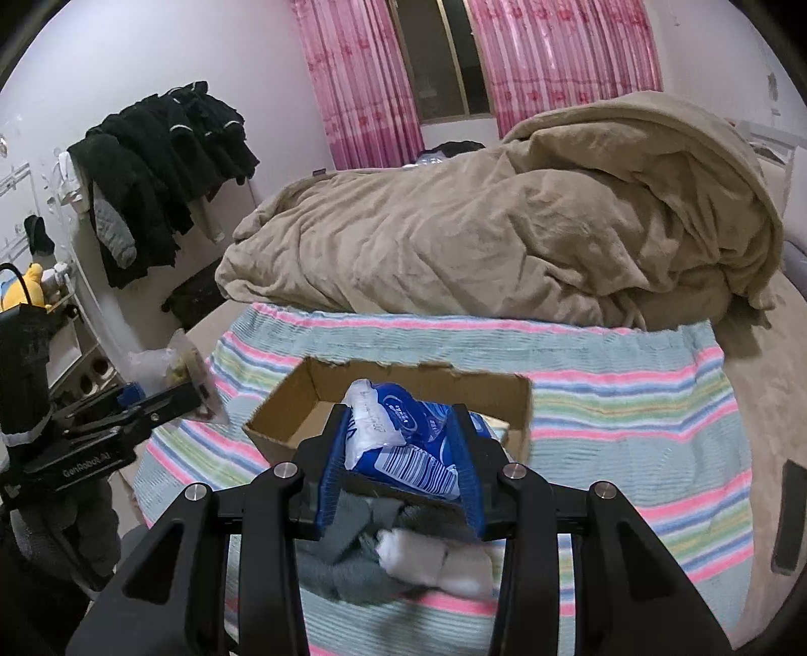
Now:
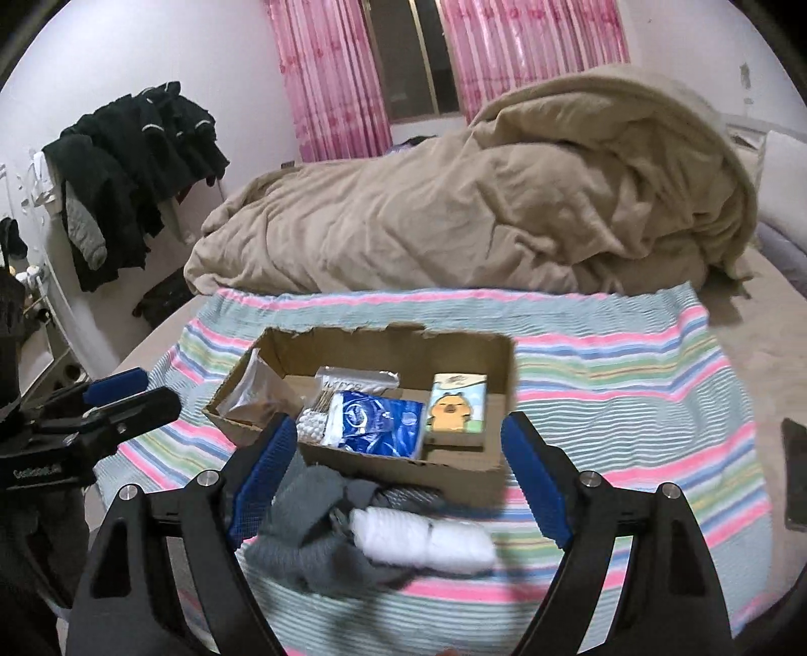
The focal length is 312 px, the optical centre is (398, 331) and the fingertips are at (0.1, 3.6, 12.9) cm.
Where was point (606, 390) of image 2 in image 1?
[618, 429]
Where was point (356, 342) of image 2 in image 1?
[388, 375]
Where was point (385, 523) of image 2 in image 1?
[407, 547]
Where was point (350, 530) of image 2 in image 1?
[376, 551]
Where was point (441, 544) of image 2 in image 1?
[452, 567]
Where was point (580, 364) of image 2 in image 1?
[596, 401]
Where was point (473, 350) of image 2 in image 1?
[495, 389]
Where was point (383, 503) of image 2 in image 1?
[406, 527]
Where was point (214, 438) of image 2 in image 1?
[249, 454]
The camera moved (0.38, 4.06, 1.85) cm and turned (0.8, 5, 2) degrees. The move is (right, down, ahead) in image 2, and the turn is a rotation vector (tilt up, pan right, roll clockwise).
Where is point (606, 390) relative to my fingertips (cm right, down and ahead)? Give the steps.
Match in image 1: (618, 429)
Lens distortion: too large to triangulate
Depth ≈ 26.1 cm
Right of the camera ≈ 21.0 cm
Down from the camera ≈ 6.0 cm
Offset = (right, down, depth) - fingertips = (21.0, 6.0, 26.1) - (0.1, 3.6, 12.9) = (20.9, 2.4, 13.2) cm
Between the fingers? no
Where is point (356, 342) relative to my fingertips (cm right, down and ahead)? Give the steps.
Match in image 1: (388, 375)
Lens distortion: small
Corrected for the turn = (388, 375) rotated by (-0.8, -5, -2) degrees = (362, 381)
Shift in y = 381 - 342 = 39 px
Pixels from centre = 381 - 331 = 50 px
Depth = (focal length × move down - pixels from centre × move ahead) / shift = (312 × 4.06 - 50 × 1.85) / 39 = (1266.72 - 92.5) / 39 = 1174.22 / 39 = 30.1 cm
Right of the camera = (x - centre x) × depth / focal length = (356 - 398) × 30.1 / 312 = -4.1 cm
Down from the camera = (y - centre y) × depth / focal length = (342 - 331) × 30.1 / 312 = 1.1 cm
Offset = (right, down, depth) - fingertips = (-4.1, 1.1, 30.1) - (0.1, 3.6, 12.9) = (-4.2, -2.5, 17.2) cm
Between the fingers? no
